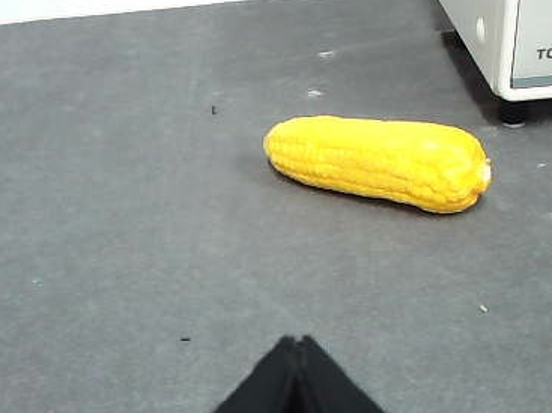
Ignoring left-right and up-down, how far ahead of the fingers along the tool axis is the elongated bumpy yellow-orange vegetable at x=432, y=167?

The elongated bumpy yellow-orange vegetable at x=432, y=167: 22.6 cm.

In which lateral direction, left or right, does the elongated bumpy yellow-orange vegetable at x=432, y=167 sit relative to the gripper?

Looks like right.

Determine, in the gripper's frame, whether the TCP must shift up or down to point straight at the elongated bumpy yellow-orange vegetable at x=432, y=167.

Move the gripper down.

